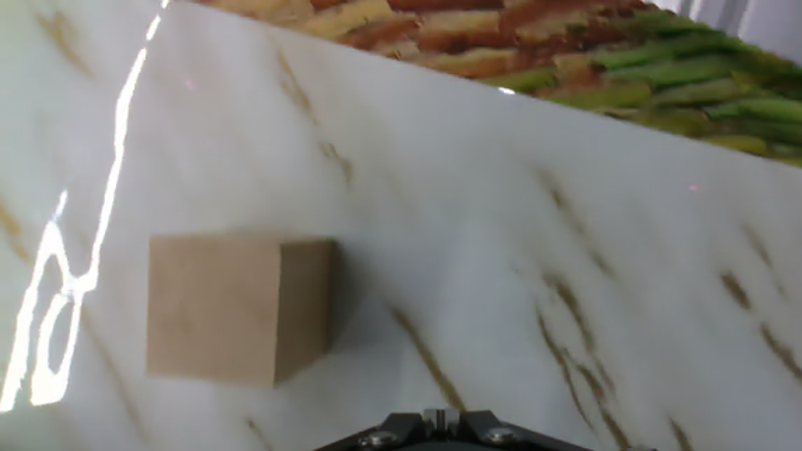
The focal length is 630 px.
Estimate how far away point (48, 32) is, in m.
0.336
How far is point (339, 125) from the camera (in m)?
0.312
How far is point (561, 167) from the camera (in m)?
0.294
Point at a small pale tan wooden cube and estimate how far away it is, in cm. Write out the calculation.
Location: (238, 286)
Edges: (148, 306), (327, 314)
Apparent span = √((327 - 148)² + (314 - 306)²) = 179 px
Real span ≈ 7.9 cm
Distance from the camera = focal length · real span / apparent span = 630 · 7.9 / 179 = 27.8 cm
